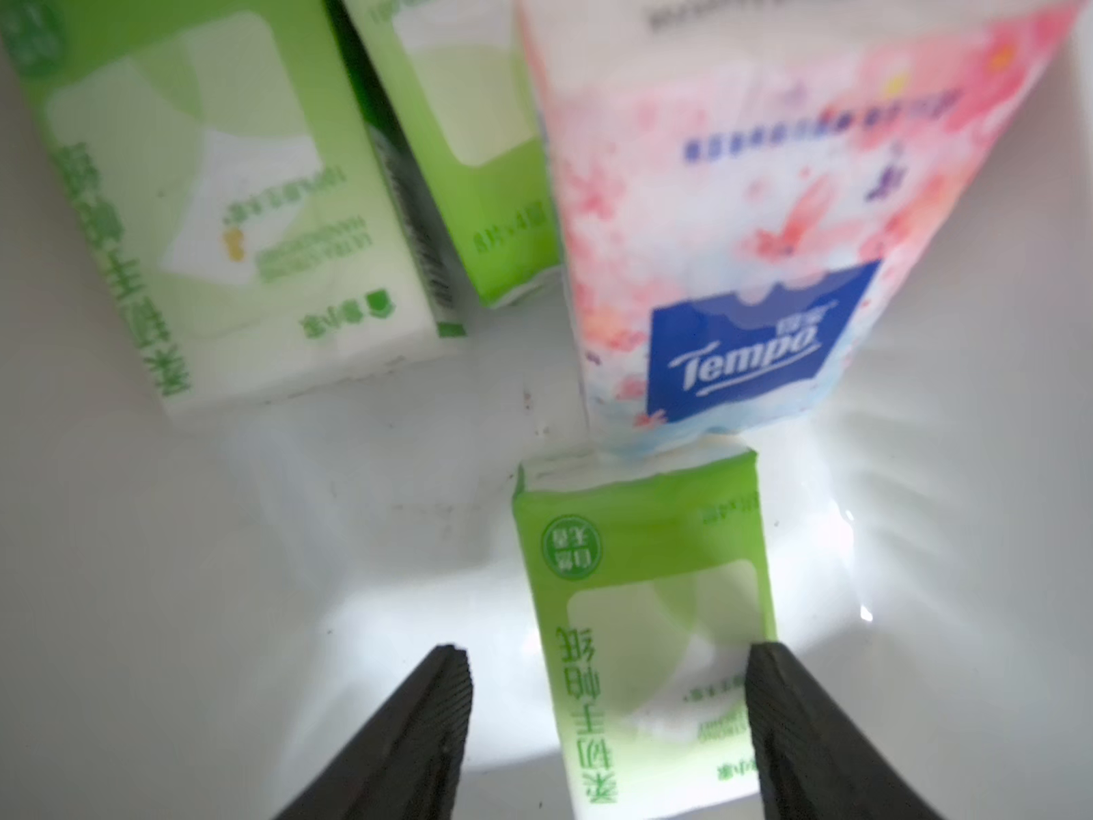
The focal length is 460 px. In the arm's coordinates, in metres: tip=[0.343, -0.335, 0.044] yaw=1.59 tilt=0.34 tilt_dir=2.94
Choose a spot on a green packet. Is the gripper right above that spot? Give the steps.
Green packet: at (639, 539)
Where the gripper would land: (607, 666)
Gap right in the image ≈ 0.007 m
Gap up in the image ≈ 0.027 m
Image right, in the arm's axes = (cos(yaw), sin(yaw)) = (cos(1.59), sin(1.59)) = (-0.019, 1.000)
Image up, in the arm's axes = (-sin(yaw), cos(yaw)) = (-1.000, -0.019)
Move = gap right × image right + gap up × image up = 0.007 × (-0.019, 1.000) + 0.027 × (-1.000, -0.019) = (-0.027, 0.006) m
New position = tip + move = (0.343, -0.335) + (-0.027, 0.006) = (0.316, -0.329) m
Length of the move = √((-0.027)² + 0.006²) = 0.028 m
Lined up (within 0.02 m)? 0.028 ≥ 0.02, so no
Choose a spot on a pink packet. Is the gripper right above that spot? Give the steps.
Pink packet: at (771, 141)
Where the gripper would land: (607, 666)
Gap right in the image ≈ 0.013 m
Gap up in the image ≈ 0.082 m
Image right, in the arm's axes = (cos(yaw), sin(yaw)) = (cos(1.59), sin(1.59)) = (-0.019, 1.000)
Image up, in the arm's axes = (-sin(yaw), cos(yaw)) = (-1.000, -0.019)
Move = gap right × image right + gap up × image up = 0.013 × (-0.019, 1.000) + 0.082 × (-1.000, -0.019) = (-0.082, 0.011) m
New position = tip + move = (0.343, -0.335) + (-0.082, 0.011) = (0.261, -0.324) m
Length of the move = √((-0.082)² + 0.011²) = 0.083 m
Lined up (within 0.02 m)? 0.083 ≥ 0.02, so no
